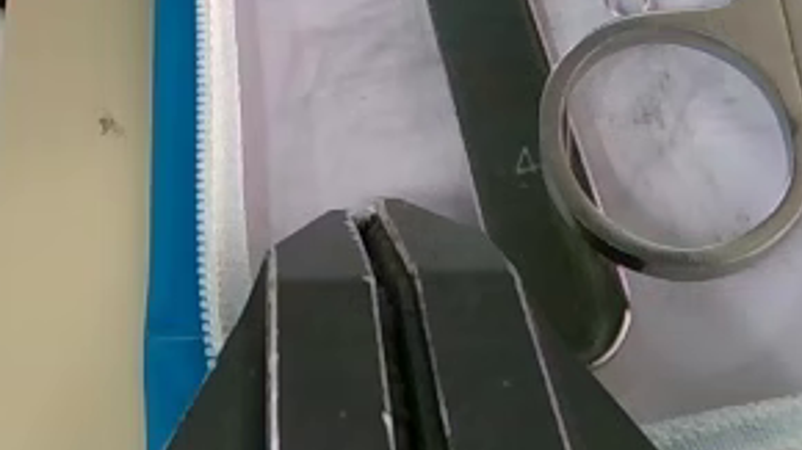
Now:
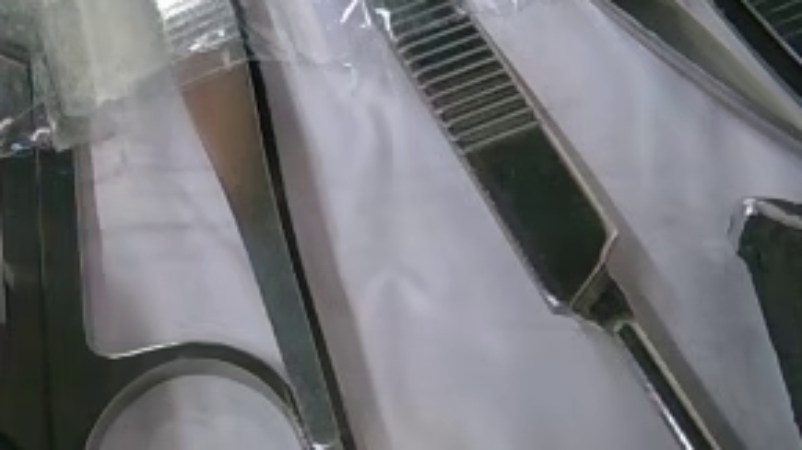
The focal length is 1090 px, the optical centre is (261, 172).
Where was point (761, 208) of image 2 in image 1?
out of view
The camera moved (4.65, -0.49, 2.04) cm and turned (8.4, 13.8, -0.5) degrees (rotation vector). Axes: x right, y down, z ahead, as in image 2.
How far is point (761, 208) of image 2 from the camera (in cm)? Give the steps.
Match in image 1: out of view, so can't triangulate
Estimated depth ≈ 9.1 cm
